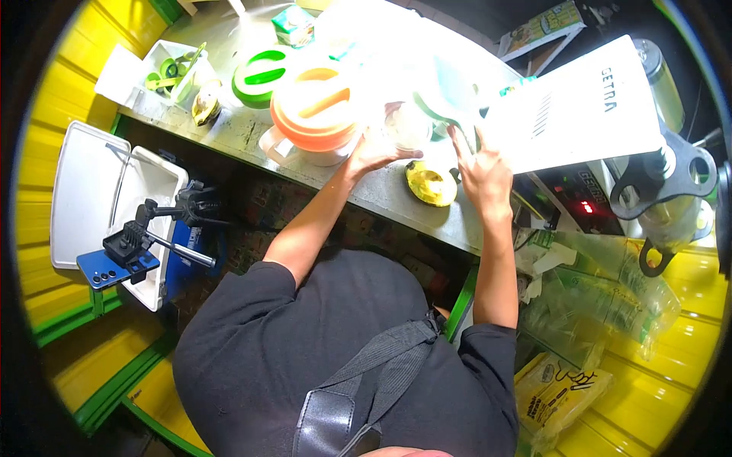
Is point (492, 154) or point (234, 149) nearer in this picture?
point (492, 154)

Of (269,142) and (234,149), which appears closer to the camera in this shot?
(269,142)

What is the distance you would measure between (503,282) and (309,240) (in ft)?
1.066

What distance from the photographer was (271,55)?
0.322 m

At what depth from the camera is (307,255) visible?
1.296 ft

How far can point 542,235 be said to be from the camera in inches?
19.69

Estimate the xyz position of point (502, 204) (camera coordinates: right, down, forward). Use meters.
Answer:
(0.176, -0.023, 0.294)

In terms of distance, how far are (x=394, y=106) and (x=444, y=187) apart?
8.20 inches

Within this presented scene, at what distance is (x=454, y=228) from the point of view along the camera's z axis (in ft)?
1.802

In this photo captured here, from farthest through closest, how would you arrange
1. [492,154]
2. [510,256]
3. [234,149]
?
[234,149] > [510,256] > [492,154]

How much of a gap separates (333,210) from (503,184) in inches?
10.91

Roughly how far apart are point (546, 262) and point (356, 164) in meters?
0.469

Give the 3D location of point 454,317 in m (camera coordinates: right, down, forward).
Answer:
(0.227, 0.277, 0.611)

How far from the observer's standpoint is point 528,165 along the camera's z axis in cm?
29.7

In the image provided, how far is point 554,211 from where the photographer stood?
0.397 meters

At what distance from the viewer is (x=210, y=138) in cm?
43.6

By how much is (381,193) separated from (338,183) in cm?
14.4

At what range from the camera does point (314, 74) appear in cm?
27.0

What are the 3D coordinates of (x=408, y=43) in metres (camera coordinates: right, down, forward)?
(0.080, -0.443, 0.460)

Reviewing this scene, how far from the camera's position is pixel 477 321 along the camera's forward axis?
0.361 meters

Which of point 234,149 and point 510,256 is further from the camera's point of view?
point 234,149

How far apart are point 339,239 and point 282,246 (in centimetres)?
105.0

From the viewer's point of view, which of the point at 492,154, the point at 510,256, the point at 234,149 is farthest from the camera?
the point at 234,149
